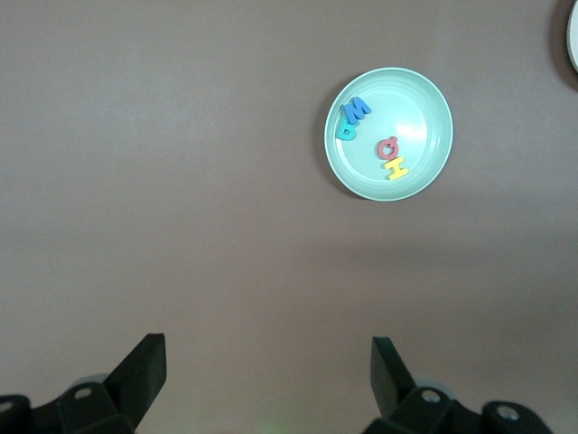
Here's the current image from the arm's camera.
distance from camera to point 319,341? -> 0.625 meters
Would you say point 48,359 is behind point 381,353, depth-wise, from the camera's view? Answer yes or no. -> Yes
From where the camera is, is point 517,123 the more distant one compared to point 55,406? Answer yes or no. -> Yes
